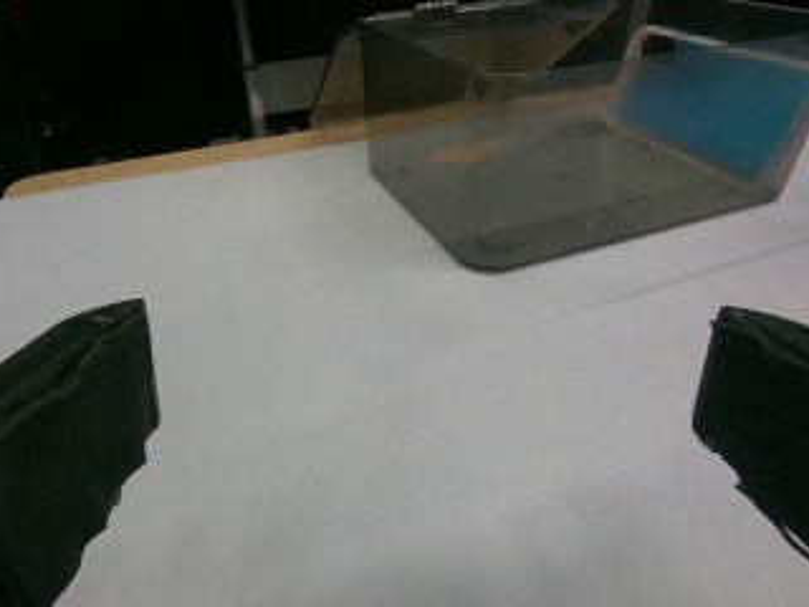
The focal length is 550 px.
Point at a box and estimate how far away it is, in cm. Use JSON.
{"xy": [600, 140], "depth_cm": 25.3}
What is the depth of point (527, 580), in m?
0.157
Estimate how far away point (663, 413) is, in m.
0.203
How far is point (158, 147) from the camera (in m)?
1.700
